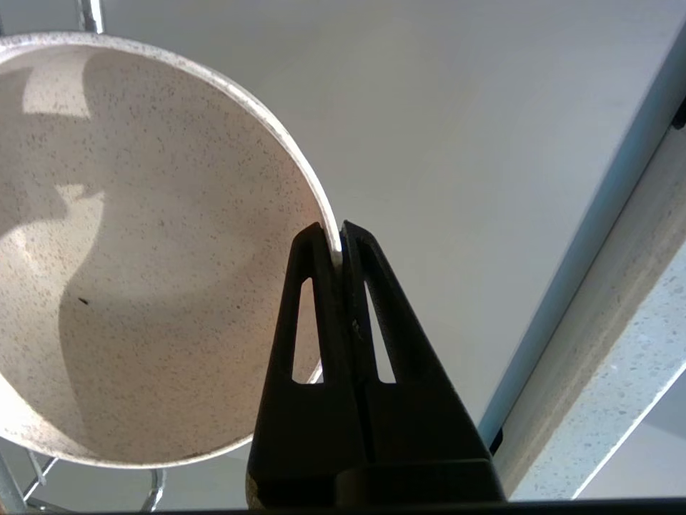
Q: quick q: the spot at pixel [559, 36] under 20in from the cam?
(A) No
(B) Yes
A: (B) Yes
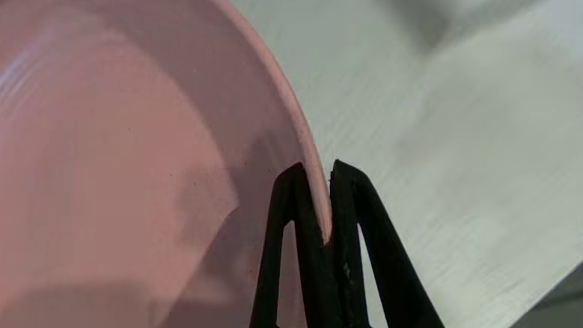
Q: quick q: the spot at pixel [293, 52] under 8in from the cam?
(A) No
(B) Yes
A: (A) No
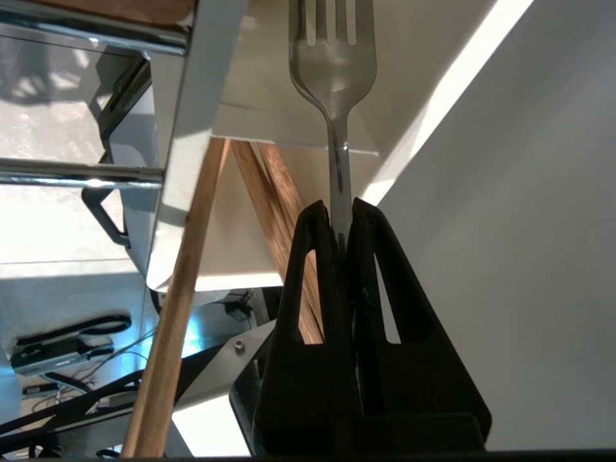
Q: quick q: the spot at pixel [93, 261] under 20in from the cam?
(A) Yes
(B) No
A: (B) No
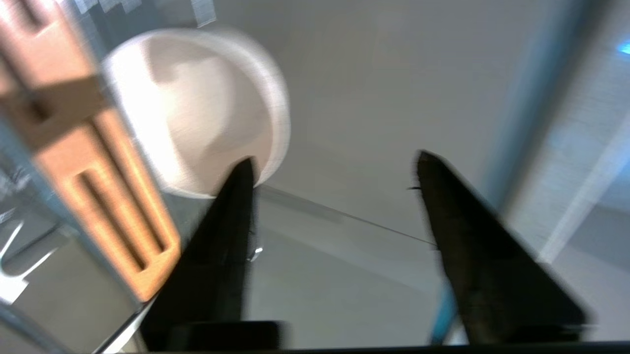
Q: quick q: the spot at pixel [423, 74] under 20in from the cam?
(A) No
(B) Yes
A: (B) Yes
